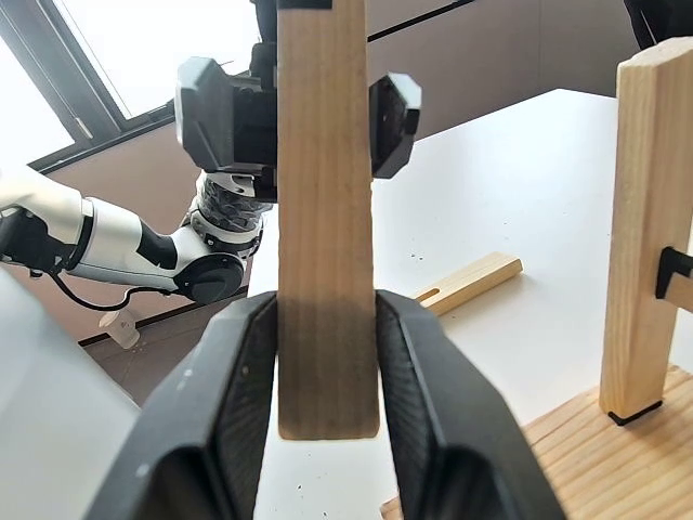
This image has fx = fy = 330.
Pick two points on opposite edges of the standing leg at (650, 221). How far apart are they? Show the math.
Actual size ≈ 20.7 cm
Edge pixels: (640, 415), (660, 43)
Apparent size = √((660 - 640)² + (415 - 43)²) = 373 px
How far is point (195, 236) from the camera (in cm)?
34.0
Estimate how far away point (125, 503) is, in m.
0.041
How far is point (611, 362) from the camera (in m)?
0.195
